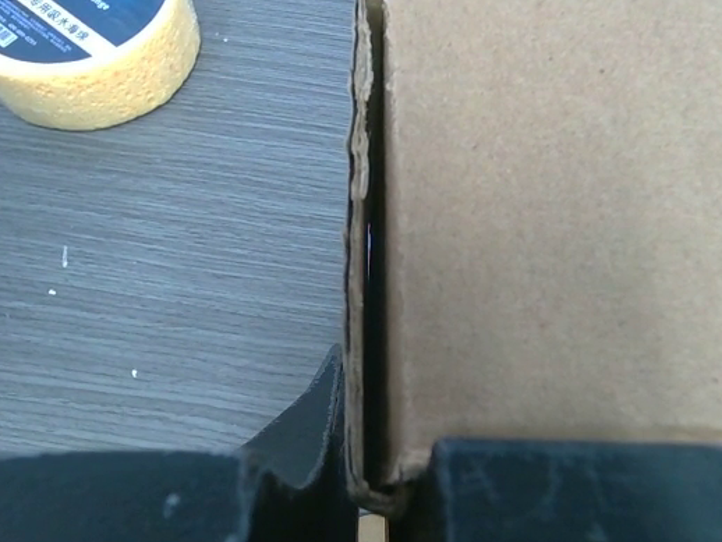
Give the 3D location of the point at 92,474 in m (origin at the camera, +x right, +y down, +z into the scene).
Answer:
(-0.016, 0.012, 0.033)

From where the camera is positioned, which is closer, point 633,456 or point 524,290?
point 633,456

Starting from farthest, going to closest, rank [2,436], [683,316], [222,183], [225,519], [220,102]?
[220,102]
[222,183]
[2,436]
[683,316]
[225,519]

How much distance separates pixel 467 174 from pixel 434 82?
0.54 inches

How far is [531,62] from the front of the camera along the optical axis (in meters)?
0.074

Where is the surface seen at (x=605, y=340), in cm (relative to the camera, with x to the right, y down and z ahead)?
(2.7, 0.8, 6.0)

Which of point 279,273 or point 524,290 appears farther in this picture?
point 279,273

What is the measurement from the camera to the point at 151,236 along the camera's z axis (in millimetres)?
256

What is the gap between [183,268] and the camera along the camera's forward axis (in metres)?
0.249

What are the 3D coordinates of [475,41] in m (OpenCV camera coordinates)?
(0.016, -0.031, 0.075)

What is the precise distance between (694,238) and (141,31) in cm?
25.8

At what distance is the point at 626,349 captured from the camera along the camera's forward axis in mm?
59

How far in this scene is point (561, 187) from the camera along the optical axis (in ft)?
0.222

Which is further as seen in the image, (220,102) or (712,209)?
(220,102)

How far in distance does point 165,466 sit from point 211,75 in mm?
293

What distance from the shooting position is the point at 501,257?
6.4 cm

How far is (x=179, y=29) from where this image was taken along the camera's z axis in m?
0.273

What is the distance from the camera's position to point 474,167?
6.9 cm

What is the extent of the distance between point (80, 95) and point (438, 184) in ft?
0.799

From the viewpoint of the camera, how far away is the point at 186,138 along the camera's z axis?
27.9cm

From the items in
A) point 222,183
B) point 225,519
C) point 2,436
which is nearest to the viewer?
point 225,519

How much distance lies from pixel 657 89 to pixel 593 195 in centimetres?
1.9

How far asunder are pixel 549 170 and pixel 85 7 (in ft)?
0.873
